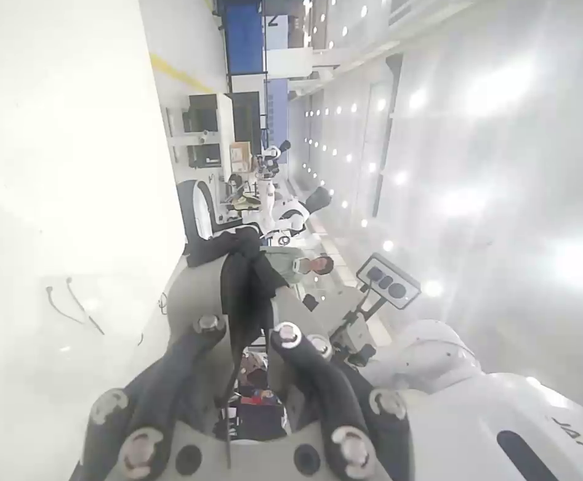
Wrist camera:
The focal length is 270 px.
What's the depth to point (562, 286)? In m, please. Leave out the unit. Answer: 3.5
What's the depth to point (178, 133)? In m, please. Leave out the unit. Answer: 2.8
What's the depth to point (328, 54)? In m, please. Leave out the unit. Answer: 6.2
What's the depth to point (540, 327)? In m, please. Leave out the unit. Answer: 3.6
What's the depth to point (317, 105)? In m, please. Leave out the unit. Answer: 6.7
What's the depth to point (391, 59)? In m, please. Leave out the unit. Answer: 5.9
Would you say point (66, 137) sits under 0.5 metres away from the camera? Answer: yep
